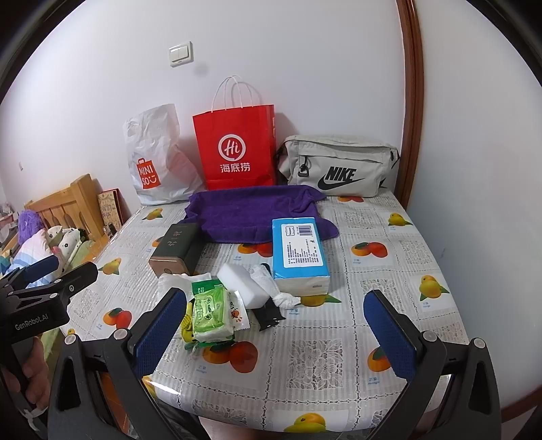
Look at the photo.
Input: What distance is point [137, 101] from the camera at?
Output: 57.0cm.
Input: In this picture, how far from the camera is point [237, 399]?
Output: 20.6cm.
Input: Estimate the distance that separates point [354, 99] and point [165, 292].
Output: 75.2cm.
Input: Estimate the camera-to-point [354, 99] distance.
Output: 56.7cm.
